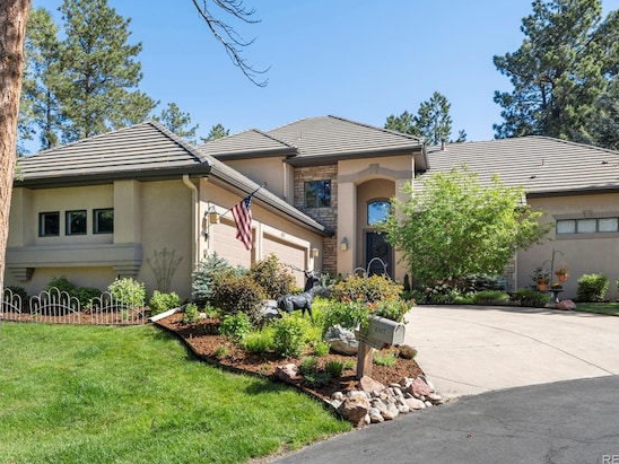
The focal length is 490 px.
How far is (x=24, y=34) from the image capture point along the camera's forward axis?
24.2 feet

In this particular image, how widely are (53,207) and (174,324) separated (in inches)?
235

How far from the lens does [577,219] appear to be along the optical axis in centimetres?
1812

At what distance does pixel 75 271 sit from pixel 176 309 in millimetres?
3829

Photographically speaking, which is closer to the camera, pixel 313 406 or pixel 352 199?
pixel 313 406

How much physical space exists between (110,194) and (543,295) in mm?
13240

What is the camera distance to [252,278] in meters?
9.50

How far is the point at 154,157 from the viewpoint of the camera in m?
12.0

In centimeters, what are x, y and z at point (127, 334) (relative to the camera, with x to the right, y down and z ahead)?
(-333, 188, 897)

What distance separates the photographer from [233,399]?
616cm

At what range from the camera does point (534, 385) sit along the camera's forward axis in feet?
22.3

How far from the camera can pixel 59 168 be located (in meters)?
12.7

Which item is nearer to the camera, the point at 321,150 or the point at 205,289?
the point at 205,289

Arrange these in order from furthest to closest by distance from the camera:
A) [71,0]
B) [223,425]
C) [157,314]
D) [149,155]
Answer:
[71,0]
[149,155]
[157,314]
[223,425]

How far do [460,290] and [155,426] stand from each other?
1381 centimetres

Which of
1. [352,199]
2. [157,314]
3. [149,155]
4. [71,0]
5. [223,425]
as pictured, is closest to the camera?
[223,425]

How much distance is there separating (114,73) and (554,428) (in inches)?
1247

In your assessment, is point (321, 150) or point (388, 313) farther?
point (321, 150)

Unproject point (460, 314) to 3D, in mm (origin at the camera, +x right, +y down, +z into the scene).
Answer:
(3963, 2166, 12813)

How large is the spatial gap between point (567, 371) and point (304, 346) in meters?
4.05

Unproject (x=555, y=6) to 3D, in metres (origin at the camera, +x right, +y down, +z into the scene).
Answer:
(17.64, -16.22, 34.81)

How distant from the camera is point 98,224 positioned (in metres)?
12.4

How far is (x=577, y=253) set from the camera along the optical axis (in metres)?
18.0
